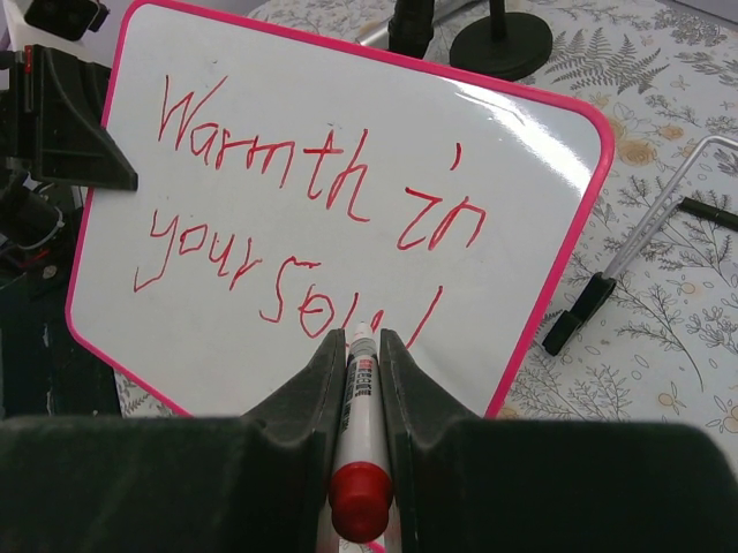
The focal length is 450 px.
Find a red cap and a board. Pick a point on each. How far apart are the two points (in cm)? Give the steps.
Red cap: at (360, 495), depth ≈ 7.1 cm
Board: at (331, 183), depth ≈ 27.6 cm
Difference across the image ≈ 9.6 cm
Depth difference = 27.6 − 7.1 = 20.5 cm
Total distance = √(difference across the image² + depth difference²) = √(9.6² + 20.5²) = 22.6 cm
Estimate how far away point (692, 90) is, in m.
0.425
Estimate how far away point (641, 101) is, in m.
0.434
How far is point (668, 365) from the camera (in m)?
0.310
